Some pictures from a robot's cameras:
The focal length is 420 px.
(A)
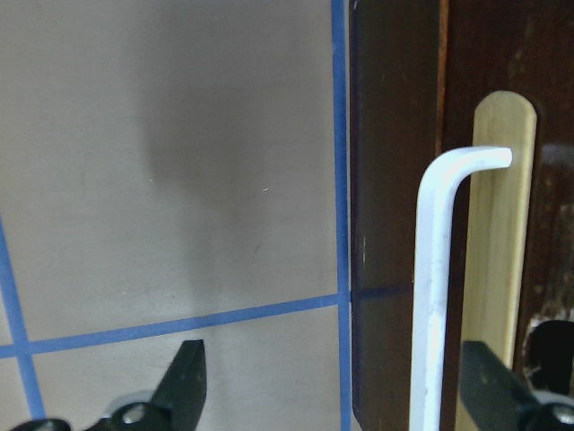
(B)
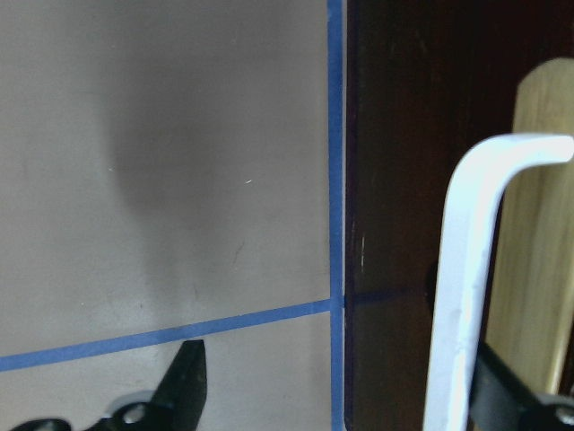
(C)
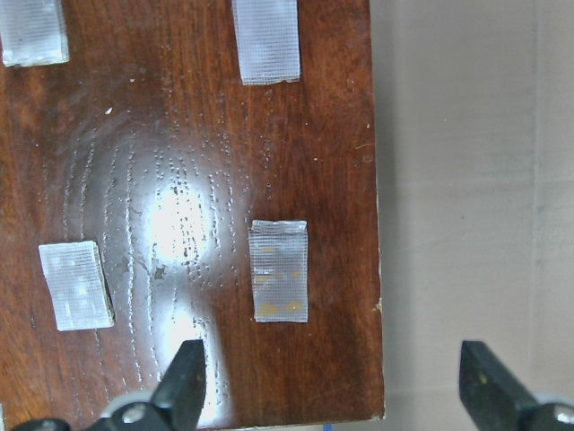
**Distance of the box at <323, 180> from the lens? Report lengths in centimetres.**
roughly 23.1 cm

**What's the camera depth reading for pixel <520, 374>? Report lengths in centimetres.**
roughly 48.0 cm

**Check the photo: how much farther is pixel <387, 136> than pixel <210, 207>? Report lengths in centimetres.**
roughly 20.0 cm

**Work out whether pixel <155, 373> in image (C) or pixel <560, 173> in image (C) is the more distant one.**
pixel <560, 173> in image (C)

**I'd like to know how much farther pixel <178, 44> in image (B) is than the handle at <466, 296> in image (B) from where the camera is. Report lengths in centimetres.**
roughly 9.5 cm

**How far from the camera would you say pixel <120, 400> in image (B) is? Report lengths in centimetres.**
roughly 27.2 cm

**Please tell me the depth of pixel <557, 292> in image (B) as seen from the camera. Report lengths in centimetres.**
roughly 13.2 cm

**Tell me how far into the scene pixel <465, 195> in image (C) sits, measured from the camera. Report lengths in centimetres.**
roughly 44.5 cm

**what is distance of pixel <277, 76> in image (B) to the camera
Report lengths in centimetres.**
roughly 24.5 cm

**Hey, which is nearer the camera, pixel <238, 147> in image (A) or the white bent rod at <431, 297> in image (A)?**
the white bent rod at <431, 297> in image (A)

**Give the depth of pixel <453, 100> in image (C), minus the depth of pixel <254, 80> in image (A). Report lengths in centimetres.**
14.7 cm

